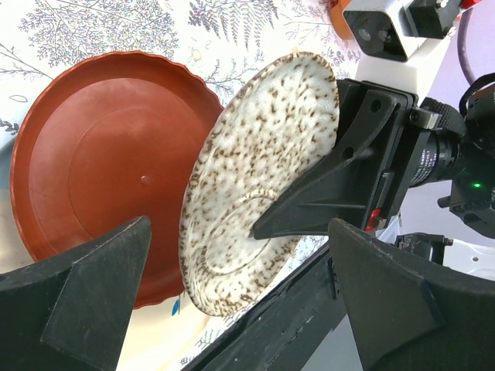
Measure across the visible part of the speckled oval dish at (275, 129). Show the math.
Real span ≈ 16.1 cm
Opposite edges: (206, 313), (302, 51)
Apparent span = √((302 − 206)² + (313 − 51)²) = 279 px
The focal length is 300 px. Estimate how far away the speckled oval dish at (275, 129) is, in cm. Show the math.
Distance = focal length × real span ÷ apparent span = 300 × 16.1 ÷ 279 = 17.3 cm
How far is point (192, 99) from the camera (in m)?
0.246
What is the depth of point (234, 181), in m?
0.169
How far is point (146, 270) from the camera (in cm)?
22.4
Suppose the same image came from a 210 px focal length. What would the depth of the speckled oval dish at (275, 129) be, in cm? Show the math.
Distance = focal length × real span ÷ apparent span = 210 × 16.1 ÷ 279 = 12.1 cm
